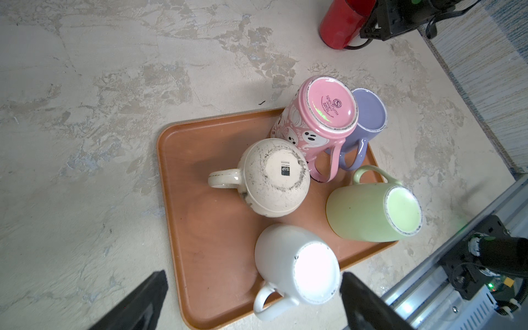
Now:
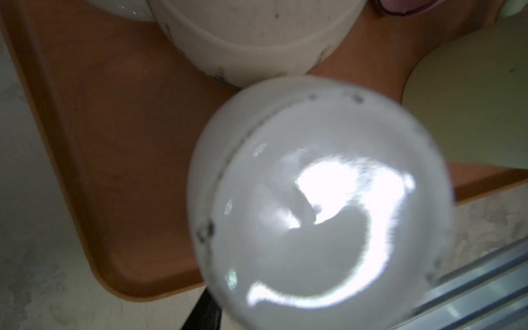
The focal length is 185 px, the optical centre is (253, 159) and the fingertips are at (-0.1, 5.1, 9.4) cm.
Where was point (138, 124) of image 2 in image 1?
[209, 225]
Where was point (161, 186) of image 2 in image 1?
[217, 257]
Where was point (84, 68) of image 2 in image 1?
[188, 199]
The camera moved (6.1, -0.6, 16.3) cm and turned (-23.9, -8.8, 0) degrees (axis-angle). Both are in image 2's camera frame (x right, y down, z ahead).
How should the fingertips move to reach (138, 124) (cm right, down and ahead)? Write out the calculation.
In image 1: (209, 225)
Lens distortion: small
Without the rotation = (209, 225) rotated by (23.9, 8.8, 0) degrees = (240, 145)
Parallax in x = 240 - 138 = 102 px
Pixels from centre = 240 - 253 = -13 px
Depth = (focal length * move right - pixels from centre * move ahead) / parallax = (185 * 6.1 - (-13) * 16.3) / 102 = (1128.5 - (-211.9)) / 102 = 1340.4 / 102 = 13.1 cm
Right of the camera ≈ -8.1 cm
Down from the camera ≈ -2.3 cm
Offset = (right, down, depth) - fingertips = (-8.1, -2.3, 13.1) - (-0.1, 5.1, 9.4) = (-8.0, -7.4, 3.7) cm
Between the fingers? no
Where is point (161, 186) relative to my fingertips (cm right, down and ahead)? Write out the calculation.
In image 1: (217, 257)
Lens distortion: small
Without the rotation = (217, 257) rotated by (23.9, 8.8, 0) degrees = (249, 171)
Parallax in x = 249 - 161 = 88 px
Pixels from centre = 249 - 253 = -4 px
Depth = (focal length * move right - pixels from centre * move ahead) / parallax = (185 * 6.1 - (-4) * 16.3) / 88 = (1128.5 - (-65.2)) / 88 = 1193.7 / 88 = 13.6 cm
Right of the camera = (x - centre x) * depth / focal length = (161 - 253) * 13.6 / 185 = -6.8 cm
Down from the camera = (y - centre y) * depth / focal length = (186 - 159) * 13.6 / 185 = 2.0 cm
Offset = (right, down, depth) - fingertips = (-6.8, 2.0, 13.6) - (-0.1, 5.1, 9.4) = (-6.7, -3.1, 4.2) cm
Between the fingers? no
